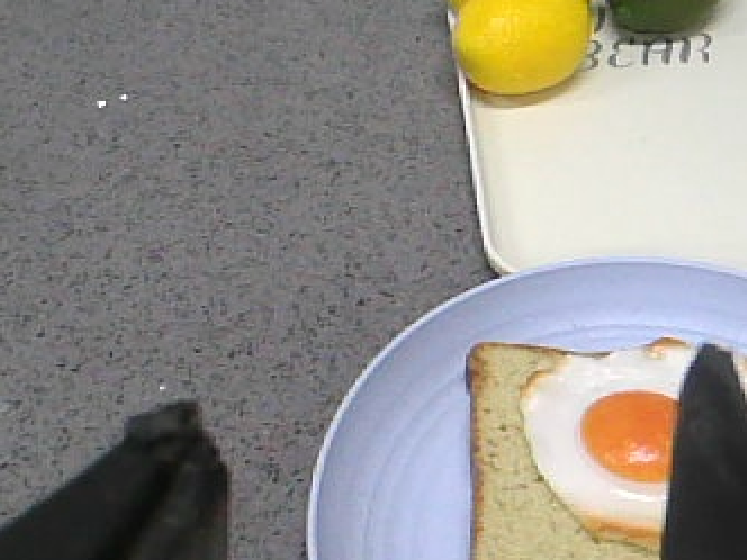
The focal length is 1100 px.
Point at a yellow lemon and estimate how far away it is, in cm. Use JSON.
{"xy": [523, 30], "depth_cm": 53.7}
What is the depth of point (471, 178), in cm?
52.2
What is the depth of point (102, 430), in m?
0.408
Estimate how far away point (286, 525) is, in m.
0.376
